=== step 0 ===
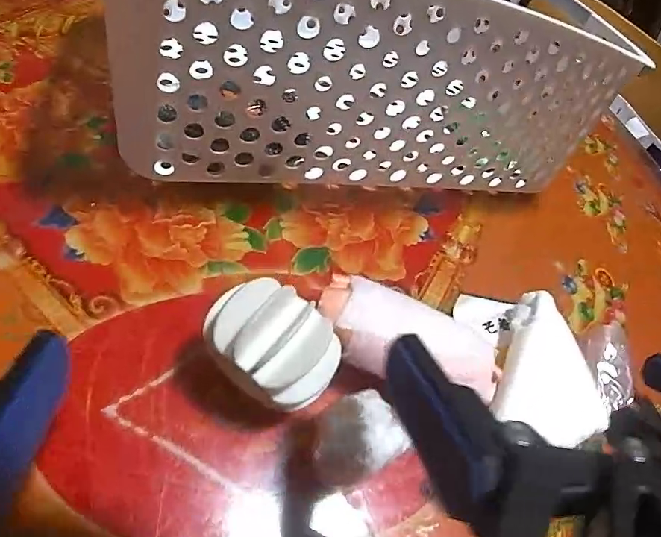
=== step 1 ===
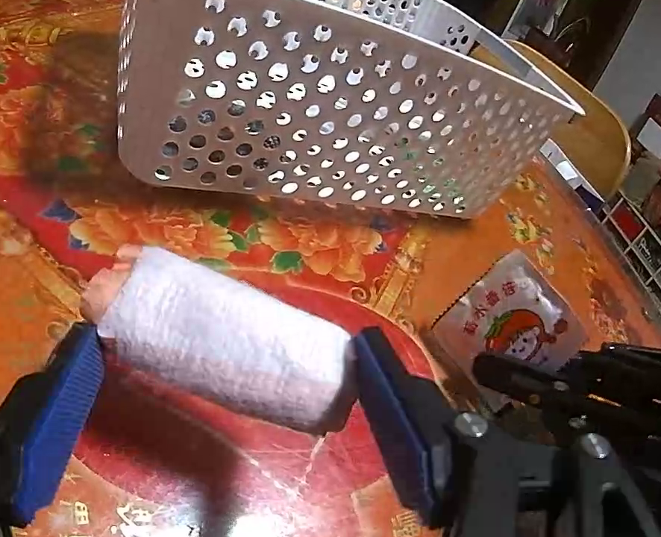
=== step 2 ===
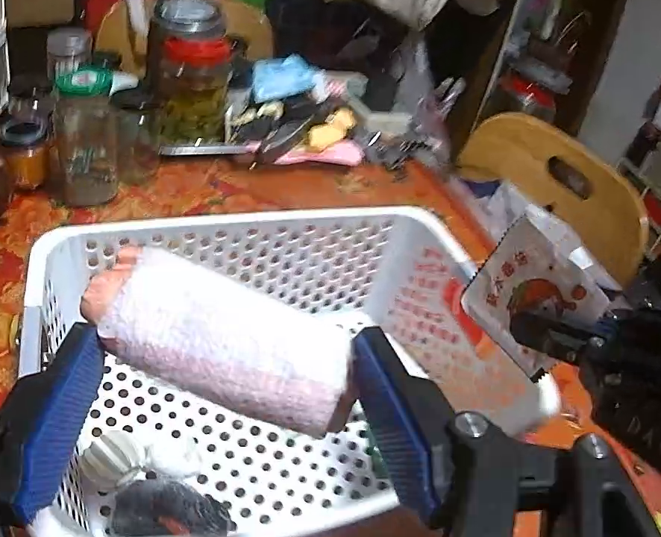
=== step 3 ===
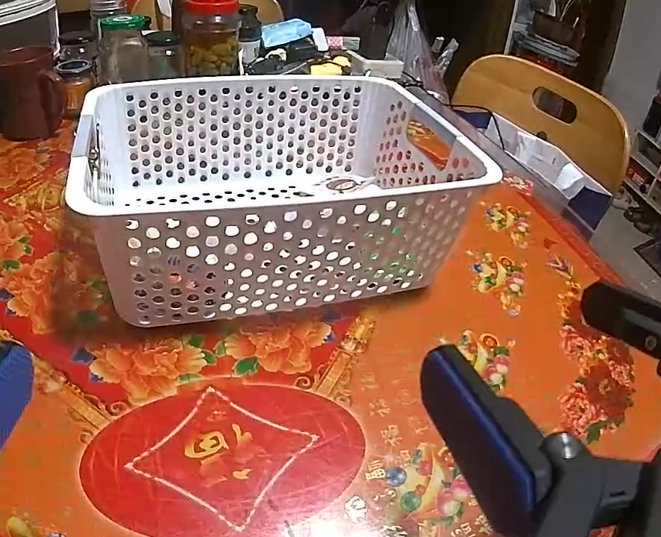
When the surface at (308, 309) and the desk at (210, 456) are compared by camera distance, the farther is the surface at (308, 309).
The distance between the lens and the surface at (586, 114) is 29.0 in.
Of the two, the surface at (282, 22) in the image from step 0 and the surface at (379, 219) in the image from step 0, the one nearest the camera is the surface at (282, 22) in the image from step 0.
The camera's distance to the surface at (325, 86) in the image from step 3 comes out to 17.1 in.
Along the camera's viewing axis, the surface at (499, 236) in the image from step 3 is 19.4 in out.
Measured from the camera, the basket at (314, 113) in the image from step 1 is 8.1 in away.
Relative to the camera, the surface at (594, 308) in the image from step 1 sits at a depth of 14.4 in.
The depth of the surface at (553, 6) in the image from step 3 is 74.6 in.
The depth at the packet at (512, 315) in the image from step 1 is 8.3 in.
